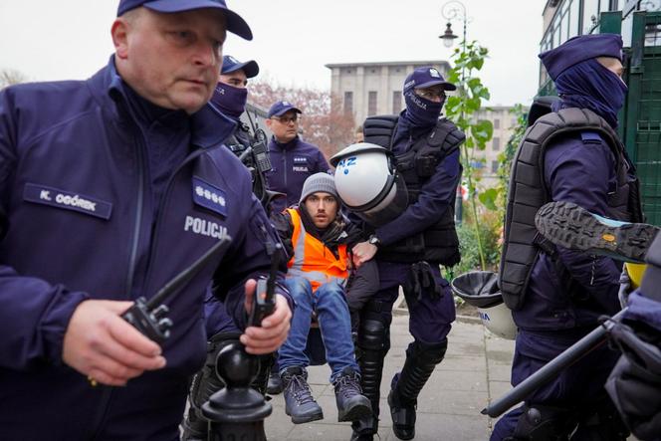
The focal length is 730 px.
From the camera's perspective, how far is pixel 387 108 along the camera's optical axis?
224ft

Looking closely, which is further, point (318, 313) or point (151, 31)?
point (318, 313)

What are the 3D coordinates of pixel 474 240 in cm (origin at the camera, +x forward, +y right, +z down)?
(1284, 252, 35)

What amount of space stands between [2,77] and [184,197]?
3430 cm

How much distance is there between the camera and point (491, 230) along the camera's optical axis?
12469mm

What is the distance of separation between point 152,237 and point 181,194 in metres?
0.15

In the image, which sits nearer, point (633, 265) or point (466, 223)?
point (633, 265)

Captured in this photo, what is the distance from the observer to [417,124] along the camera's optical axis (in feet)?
15.3

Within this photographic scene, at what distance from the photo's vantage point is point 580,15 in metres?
12.2

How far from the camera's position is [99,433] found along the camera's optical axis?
1.80 m

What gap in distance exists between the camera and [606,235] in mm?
2344

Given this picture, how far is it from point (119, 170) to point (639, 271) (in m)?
1.62

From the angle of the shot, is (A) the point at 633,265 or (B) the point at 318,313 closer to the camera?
(A) the point at 633,265

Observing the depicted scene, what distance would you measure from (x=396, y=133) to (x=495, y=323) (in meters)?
1.43

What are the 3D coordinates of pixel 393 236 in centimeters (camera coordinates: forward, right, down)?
(445, 38, 10)

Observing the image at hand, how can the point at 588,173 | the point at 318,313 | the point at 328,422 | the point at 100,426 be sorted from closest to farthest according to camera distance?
the point at 100,426, the point at 588,173, the point at 318,313, the point at 328,422

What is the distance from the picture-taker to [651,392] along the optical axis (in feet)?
5.25

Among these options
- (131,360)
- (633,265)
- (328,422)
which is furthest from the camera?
(328,422)

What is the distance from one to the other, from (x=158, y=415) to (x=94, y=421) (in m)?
0.21

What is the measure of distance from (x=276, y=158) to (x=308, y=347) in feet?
9.06

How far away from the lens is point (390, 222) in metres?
4.47

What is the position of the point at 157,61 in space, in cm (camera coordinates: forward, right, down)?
(185, -43, -40)

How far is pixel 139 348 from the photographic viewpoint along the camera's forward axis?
140 centimetres
